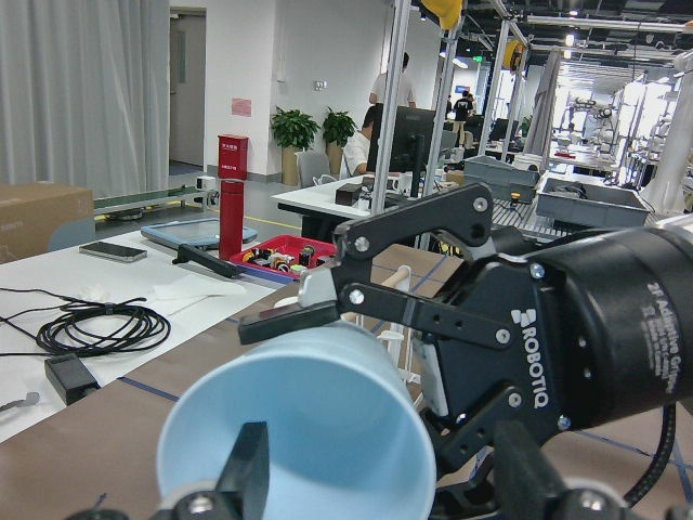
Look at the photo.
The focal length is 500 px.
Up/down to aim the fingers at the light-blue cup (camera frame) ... Down.
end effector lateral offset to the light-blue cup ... 1.2cm left.
